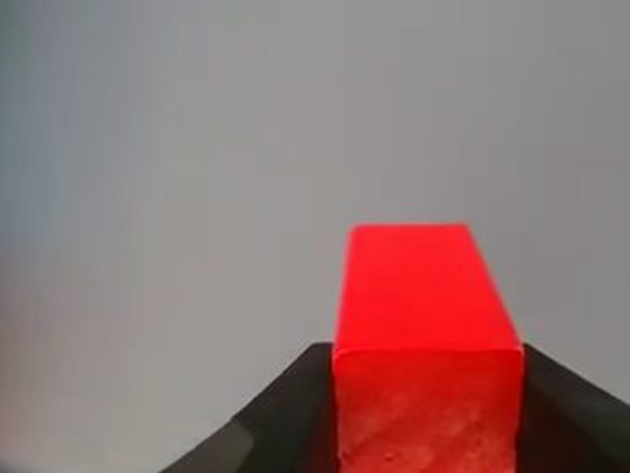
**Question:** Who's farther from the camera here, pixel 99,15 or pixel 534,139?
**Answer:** Pixel 99,15.

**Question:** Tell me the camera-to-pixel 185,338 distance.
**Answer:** 25.8 cm.

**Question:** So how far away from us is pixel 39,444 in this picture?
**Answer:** 29.6 cm.

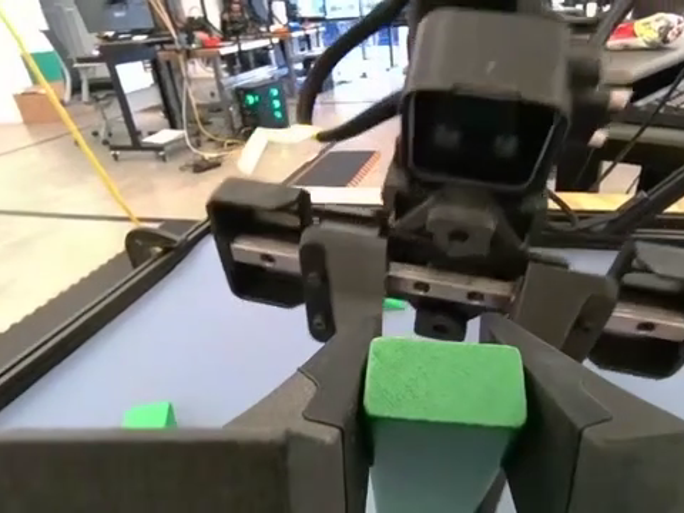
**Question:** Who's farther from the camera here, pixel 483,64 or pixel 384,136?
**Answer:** Pixel 384,136.

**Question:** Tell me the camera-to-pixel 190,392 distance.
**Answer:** 37.6 cm.

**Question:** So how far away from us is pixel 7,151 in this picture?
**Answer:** 471.1 cm.

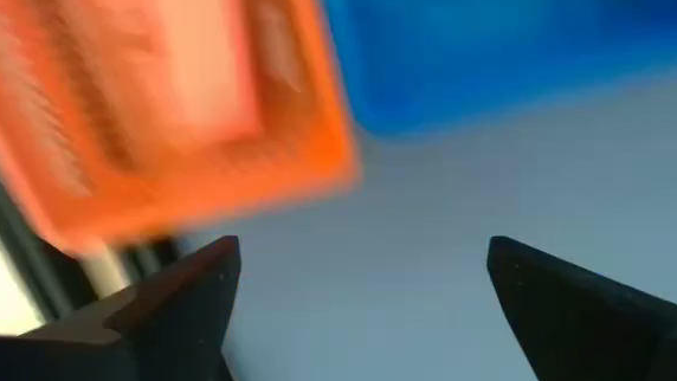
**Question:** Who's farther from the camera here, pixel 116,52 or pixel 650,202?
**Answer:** Pixel 650,202.

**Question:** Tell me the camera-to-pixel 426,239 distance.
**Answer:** 19.3 cm.

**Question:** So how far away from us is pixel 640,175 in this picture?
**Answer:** 18.0 cm.

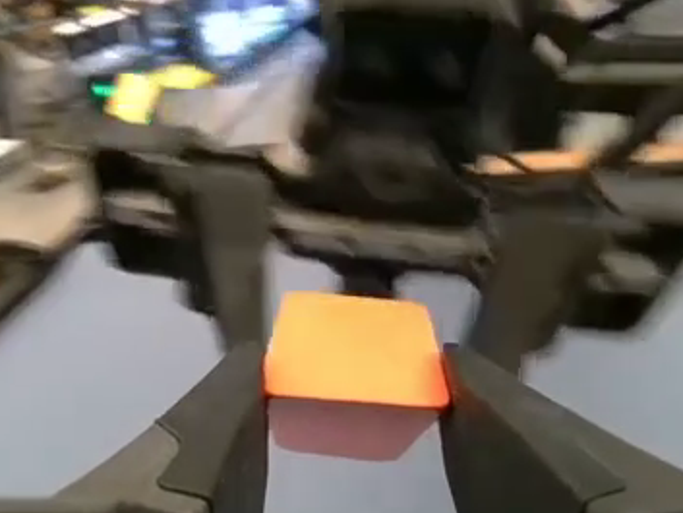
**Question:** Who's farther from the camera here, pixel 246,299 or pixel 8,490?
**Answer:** Pixel 8,490.

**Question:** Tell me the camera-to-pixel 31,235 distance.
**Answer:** 298.0 cm.

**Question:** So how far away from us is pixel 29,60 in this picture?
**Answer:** 429.4 cm.

